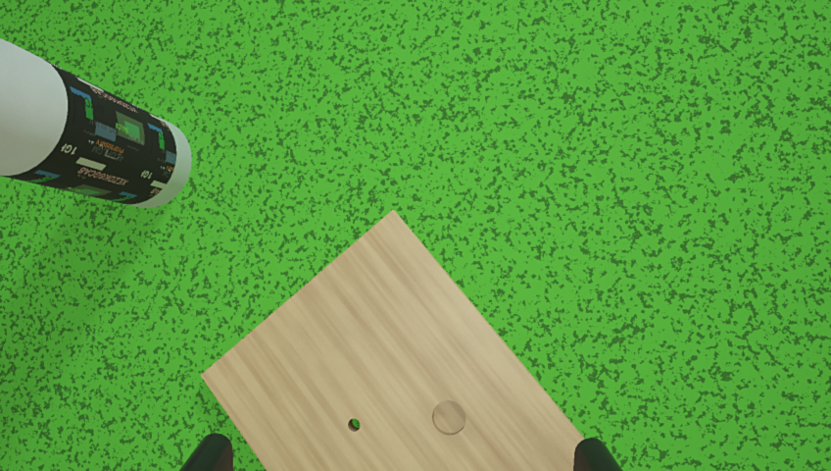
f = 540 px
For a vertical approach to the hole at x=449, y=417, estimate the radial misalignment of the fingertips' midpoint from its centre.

approximately 1.3cm

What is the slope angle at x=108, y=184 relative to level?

approximately 90 deg

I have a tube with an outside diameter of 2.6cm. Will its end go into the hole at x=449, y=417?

no

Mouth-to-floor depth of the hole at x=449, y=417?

approximately 0.4cm

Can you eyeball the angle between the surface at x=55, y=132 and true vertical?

approximately 0 deg

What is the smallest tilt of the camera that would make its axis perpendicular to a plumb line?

approximately 79 deg

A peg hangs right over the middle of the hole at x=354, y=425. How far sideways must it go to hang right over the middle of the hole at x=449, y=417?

approximately 5.0cm

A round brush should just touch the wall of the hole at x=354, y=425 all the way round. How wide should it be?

approximately 0.7cm

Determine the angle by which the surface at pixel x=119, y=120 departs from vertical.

approximately 0 deg

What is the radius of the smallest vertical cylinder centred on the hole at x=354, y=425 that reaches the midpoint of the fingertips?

approximately 5.2cm

